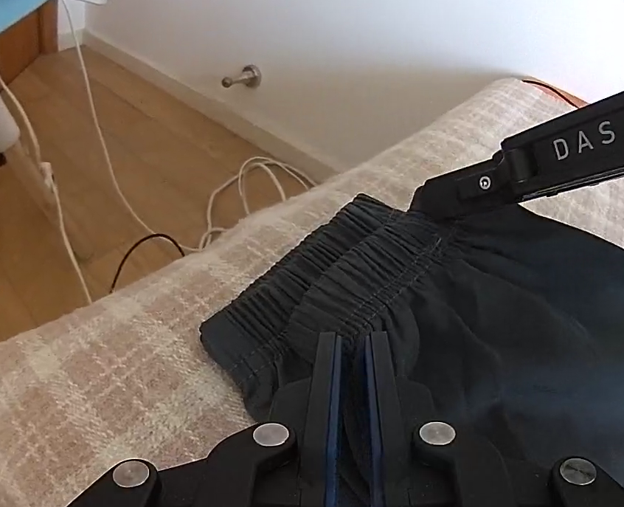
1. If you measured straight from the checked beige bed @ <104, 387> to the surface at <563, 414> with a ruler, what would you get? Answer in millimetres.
Around 150 mm, point to point.
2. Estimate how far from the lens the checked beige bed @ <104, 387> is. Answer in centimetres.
14 cm, roughly.
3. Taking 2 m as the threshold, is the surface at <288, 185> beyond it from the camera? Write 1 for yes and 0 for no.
0
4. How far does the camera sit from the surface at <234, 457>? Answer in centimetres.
Its depth is about 7 cm.
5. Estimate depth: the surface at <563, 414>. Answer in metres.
0.12 m or so.
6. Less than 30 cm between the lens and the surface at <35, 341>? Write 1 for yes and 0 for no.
1
